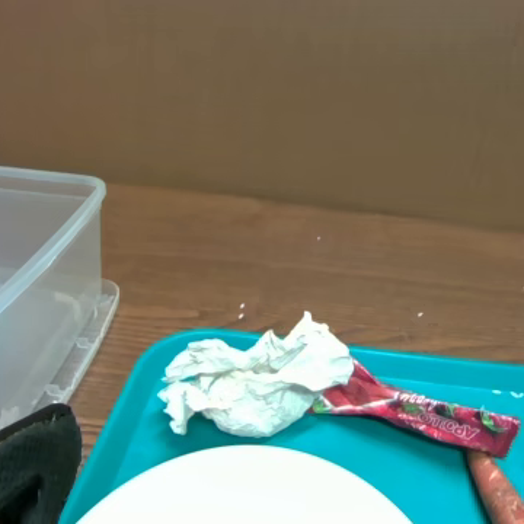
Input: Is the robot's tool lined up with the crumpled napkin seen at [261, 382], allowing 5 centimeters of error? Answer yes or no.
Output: No.
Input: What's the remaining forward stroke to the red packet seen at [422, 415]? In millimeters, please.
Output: 149 millimeters.
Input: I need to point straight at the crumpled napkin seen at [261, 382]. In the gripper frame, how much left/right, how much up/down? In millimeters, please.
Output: 27 millimeters left / 111 millimeters down.
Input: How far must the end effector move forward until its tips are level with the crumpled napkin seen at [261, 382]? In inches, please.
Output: 5.8 inches.
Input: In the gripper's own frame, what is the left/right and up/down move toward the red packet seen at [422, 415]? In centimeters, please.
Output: 7.1 centimeters right / 13.9 centimeters down.
